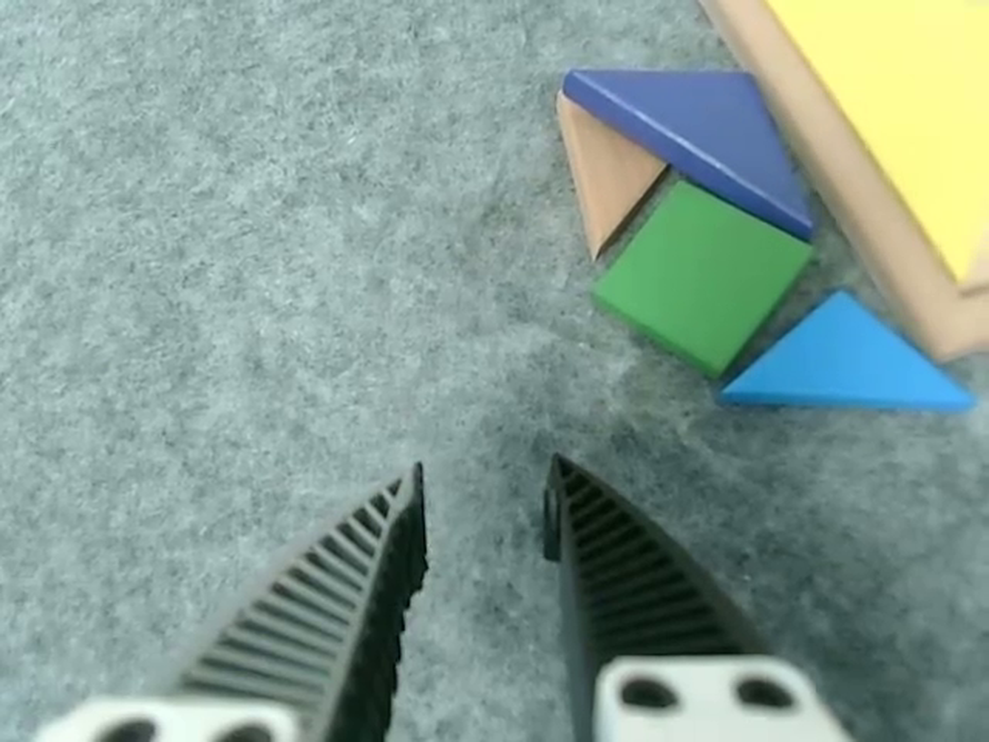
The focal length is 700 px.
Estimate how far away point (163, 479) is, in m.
0.17
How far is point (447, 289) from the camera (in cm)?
17.0
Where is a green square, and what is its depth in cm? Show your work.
Pixel: (703, 274)
Opposite edges: (639, 228), (767, 317)
Size in pixels = sqrt((767 - 639)^2 + (317 - 228)^2) = 156 px
Real size ≈ 3.3 cm
Distance = focal length * real size / size in pixels = 700 * 3.3 / 156 = 14.8 cm
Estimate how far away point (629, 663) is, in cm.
7.6
